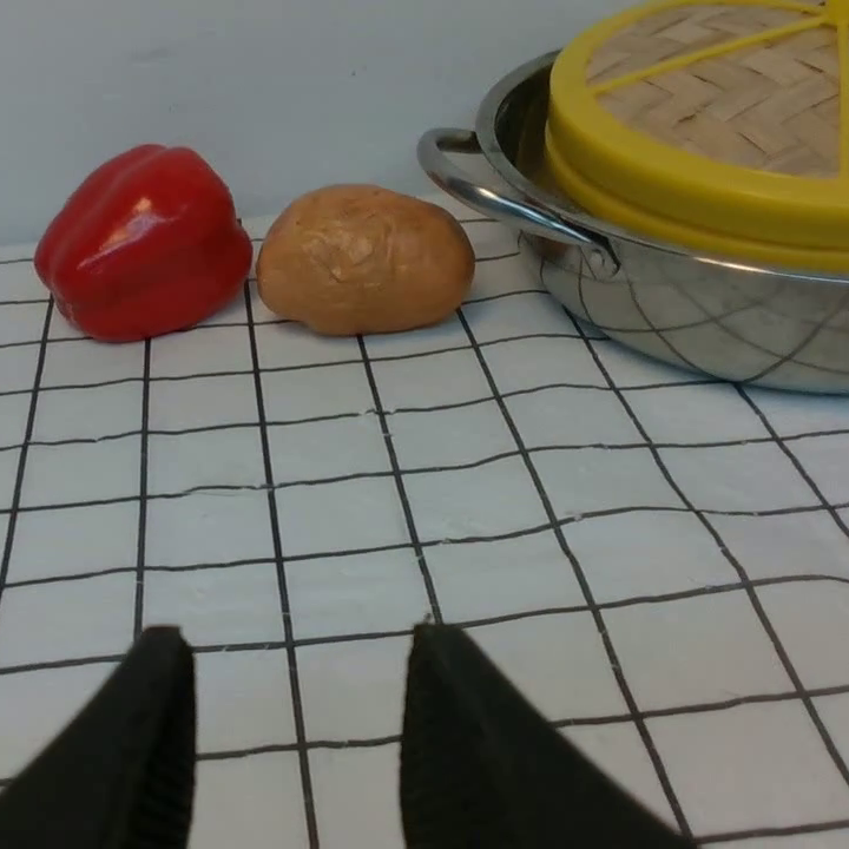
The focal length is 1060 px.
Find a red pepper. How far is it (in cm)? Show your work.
Location: (144, 249)
Edge pixels: (55, 299), (230, 196)
Span in the image = √((230 - 55)² + (299 - 196)²) = 203 px
Physical span ≈ 8.9 cm
Distance from the camera = focal length × physical span / span in the image = 1060 × 8.9 / 203 = 46.5 cm
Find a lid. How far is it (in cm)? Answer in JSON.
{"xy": [788, 131], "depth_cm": 39.0}
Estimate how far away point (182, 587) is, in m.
0.353
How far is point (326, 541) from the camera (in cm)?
36.6
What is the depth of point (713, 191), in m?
0.379
